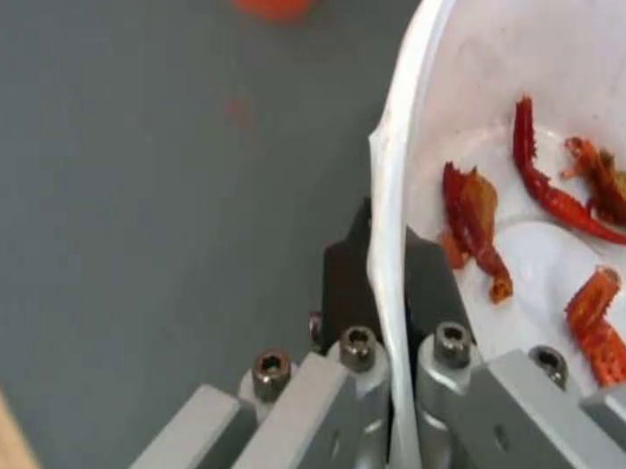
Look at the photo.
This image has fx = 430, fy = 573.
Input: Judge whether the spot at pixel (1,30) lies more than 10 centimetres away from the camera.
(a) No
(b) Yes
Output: b
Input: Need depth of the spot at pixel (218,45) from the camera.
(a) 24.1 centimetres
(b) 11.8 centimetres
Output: a
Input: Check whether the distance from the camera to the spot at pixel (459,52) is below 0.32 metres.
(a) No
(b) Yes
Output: b
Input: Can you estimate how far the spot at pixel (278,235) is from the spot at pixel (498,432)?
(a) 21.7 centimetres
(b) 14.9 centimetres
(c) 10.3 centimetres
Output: b
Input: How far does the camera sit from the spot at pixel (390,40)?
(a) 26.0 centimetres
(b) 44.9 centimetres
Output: a
